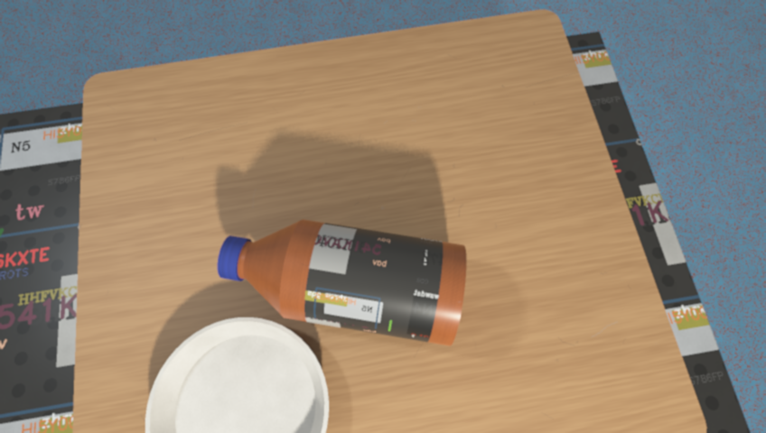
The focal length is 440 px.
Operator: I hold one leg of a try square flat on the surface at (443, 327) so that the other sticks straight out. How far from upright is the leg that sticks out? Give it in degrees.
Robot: 48
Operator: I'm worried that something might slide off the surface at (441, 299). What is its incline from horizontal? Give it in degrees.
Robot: 16
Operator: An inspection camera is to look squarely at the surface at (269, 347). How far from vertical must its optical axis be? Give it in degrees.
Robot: 0
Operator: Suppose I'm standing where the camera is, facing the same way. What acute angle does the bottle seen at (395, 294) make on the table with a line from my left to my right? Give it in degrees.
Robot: 9
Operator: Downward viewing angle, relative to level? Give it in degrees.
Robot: 72
